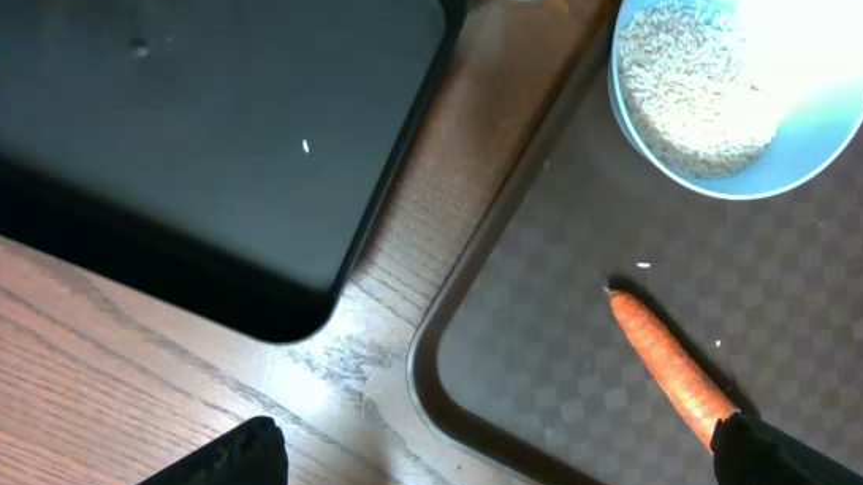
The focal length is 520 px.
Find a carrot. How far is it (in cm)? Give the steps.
Pixel: (702, 403)
Edges: (652, 376), (683, 350)
Apparent size = √((683 - 652)² + (376 - 350)²) = 40 px
True size ≈ 2.1 cm
Distance from the camera = focal length × true size / apparent size = 520 × 2.1 / 40 = 27.3 cm
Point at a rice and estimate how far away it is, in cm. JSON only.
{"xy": [694, 94], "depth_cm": 24.8}
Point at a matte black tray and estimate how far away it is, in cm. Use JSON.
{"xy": [209, 100], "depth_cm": 24.7}
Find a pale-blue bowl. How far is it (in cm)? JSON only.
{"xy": [811, 13], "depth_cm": 23.7}
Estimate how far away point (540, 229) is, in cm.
26.9
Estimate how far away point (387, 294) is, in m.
0.271
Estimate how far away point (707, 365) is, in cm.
28.8
